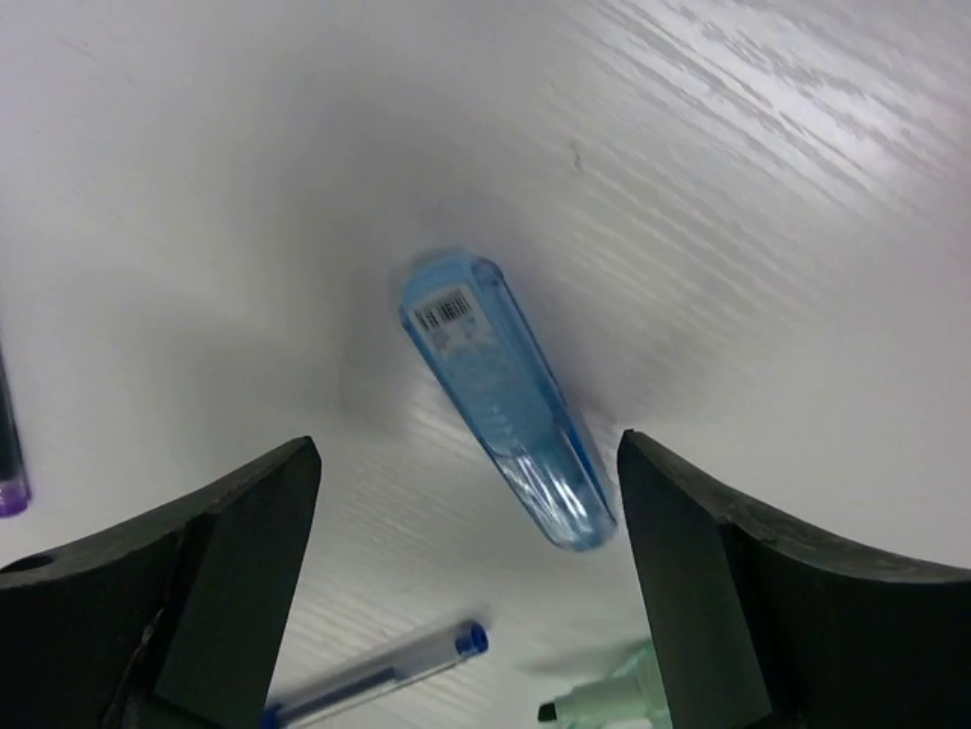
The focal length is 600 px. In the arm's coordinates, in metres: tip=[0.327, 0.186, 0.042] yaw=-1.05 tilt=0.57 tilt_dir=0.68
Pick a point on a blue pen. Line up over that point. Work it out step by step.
Blue pen: pixel (369, 676)
Where the gripper would land: (469, 441)
Gap right in the picture: about -0.038 m
Gap up in the picture: about -0.097 m
Picture right, in the arm's axes = (cos(yaw), sin(yaw)) = (cos(-1.05), sin(-1.05)) = (0.498, -0.867)
Picture up, in the arm's axes = (-sin(yaw), cos(yaw)) = (0.867, 0.498)
Move = gap right * picture right + gap up * picture up = -0.038 * (0.498, -0.867) + (-0.097) * (0.867, 0.498) = (-0.103, -0.015) m
Goal = tip + move = (0.327, 0.186) + (-0.103, -0.015) = (0.224, 0.171) m
Length of the move = sqrt((-0.103)^2 + (-0.015)^2) = 0.104 m
Lined up already (within 0.02 m)? 0.104 >= 0.02, so no
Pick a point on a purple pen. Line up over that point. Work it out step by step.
Purple pen: pixel (15, 492)
Where the gripper would land: (469, 441)
Gap right in the picture: about -0.144 m
Gap up in the picture: about -0.027 m
Picture right, in the arm's axes = (cos(yaw), sin(yaw)) = (cos(-1.05), sin(-1.05)) = (0.498, -0.867)
Picture up, in the arm's axes = (-sin(yaw), cos(yaw)) = (0.867, 0.498)
Move = gap right * picture right + gap up * picture up = -0.144 * (0.498, -0.867) + (-0.027) * (0.867, 0.498) = (-0.095, 0.111) m
Goal = tip + move = (0.327, 0.186) + (-0.095, 0.111) = (0.232, 0.297) m
Length of the move = sqrt((-0.095)^2 + 0.111^2) = 0.146 m
Lined up already (within 0.02 m)? 0.146 >= 0.02, so no
